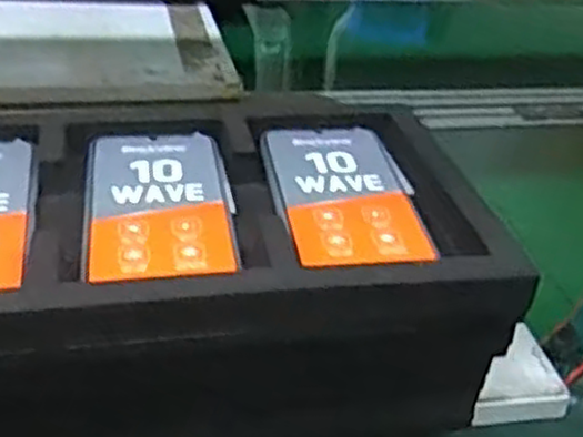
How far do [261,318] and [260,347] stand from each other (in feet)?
0.082

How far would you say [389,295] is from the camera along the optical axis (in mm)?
414

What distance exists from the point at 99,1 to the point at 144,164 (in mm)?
751

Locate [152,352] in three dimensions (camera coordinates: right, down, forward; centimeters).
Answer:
(-6.8, 6.5, 41.3)

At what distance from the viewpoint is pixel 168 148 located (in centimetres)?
54.2

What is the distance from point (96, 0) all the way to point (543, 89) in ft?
2.065

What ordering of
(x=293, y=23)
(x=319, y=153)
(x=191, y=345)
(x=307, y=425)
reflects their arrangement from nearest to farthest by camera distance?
1. (x=191, y=345)
2. (x=307, y=425)
3. (x=319, y=153)
4. (x=293, y=23)

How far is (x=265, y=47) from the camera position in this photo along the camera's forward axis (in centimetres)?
147.7

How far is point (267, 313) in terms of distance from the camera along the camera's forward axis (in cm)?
40.6

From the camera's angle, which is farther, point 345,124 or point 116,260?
point 345,124

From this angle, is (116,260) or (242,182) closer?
(116,260)

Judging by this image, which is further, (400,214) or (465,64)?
(465,64)

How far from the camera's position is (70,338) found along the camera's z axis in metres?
0.385

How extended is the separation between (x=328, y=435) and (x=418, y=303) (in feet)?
0.381

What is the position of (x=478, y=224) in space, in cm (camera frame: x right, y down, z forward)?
(10.2, 0.3, 46.1)

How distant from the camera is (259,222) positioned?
48.1 cm

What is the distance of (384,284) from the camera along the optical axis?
1.350ft

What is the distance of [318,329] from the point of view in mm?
420

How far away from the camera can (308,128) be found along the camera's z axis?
576 millimetres

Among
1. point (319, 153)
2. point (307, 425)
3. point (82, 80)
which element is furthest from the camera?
point (82, 80)

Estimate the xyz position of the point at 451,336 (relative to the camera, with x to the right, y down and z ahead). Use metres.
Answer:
(0.084, 0.062, 0.440)

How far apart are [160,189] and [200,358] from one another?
4.66 inches

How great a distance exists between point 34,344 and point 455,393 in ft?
0.773
